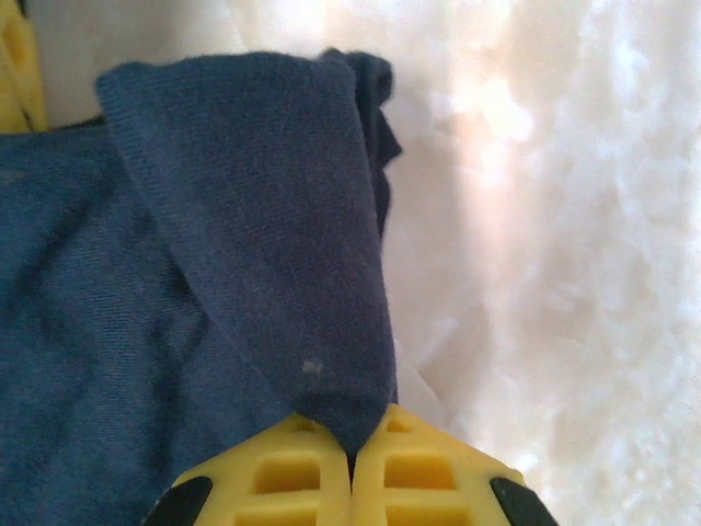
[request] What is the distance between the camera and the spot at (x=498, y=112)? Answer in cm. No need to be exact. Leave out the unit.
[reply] 16
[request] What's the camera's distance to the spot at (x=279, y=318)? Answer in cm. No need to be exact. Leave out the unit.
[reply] 7
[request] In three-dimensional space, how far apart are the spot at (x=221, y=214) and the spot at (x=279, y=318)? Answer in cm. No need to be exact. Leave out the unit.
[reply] 2
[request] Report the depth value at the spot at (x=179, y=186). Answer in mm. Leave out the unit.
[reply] 64
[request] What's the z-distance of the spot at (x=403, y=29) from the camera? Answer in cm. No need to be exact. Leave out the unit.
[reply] 14
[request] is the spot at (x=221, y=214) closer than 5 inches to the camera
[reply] Yes.
